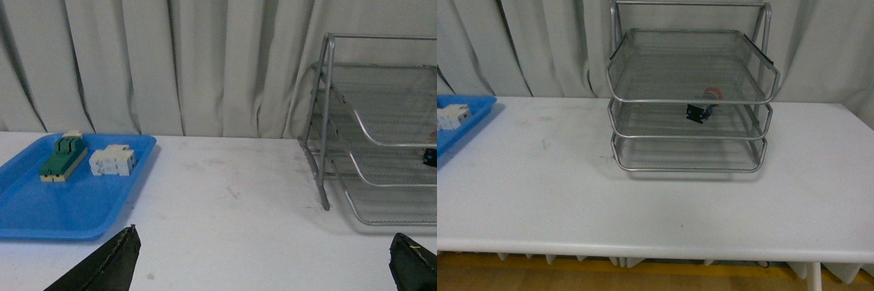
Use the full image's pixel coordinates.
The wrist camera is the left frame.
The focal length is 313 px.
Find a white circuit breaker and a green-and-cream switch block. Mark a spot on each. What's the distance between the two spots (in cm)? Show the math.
White circuit breaker: pixel (112, 161), depth ≈ 60.8 cm
Green-and-cream switch block: pixel (64, 158), depth ≈ 62.2 cm
Offset in the image plane ≈ 10.3 cm
Depth offset = 62.2 - 60.8 = 1.4 cm
Distance = sqrt(offset in the image plane^2 + depth offset^2) = sqrt(10.3^2 + 1.4^2) = 10.4 cm
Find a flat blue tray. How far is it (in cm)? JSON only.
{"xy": [29, 207], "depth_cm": 53.4}
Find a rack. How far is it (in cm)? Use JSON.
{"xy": [323, 122], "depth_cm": 54.1}
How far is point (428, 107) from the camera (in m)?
0.693
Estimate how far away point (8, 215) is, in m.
0.518
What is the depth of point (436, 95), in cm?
67.8
